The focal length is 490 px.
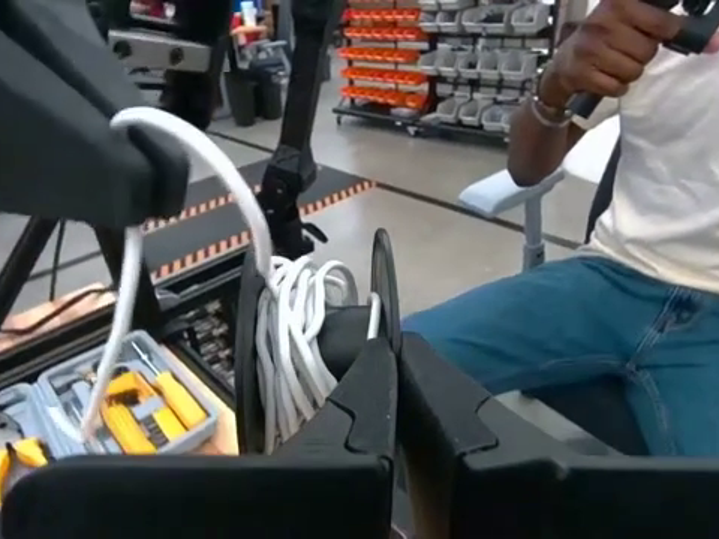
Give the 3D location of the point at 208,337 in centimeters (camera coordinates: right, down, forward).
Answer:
(-22.6, 10.2, 72.4)

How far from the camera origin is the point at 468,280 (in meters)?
2.018

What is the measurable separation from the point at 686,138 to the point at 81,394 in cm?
78.3

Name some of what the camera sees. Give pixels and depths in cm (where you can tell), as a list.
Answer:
- white cord [297, 337]
- seated person [680, 225]: 65.2 cm

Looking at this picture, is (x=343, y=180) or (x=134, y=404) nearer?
(x=134, y=404)

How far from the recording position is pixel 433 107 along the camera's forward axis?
3.616 m

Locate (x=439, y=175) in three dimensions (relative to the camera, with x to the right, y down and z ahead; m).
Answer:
(0.503, -0.587, 3.064)

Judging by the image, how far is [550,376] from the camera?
0.644 metres

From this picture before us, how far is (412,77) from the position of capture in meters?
3.605

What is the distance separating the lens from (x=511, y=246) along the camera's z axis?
224.0 centimetres

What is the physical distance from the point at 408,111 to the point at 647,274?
3201mm

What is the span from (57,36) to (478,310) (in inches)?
25.43

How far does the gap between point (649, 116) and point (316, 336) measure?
680mm

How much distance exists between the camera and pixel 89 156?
0.071m

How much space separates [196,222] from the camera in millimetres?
2593

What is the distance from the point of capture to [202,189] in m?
3.024

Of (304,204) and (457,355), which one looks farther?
(304,204)

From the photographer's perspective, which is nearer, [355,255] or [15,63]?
[15,63]
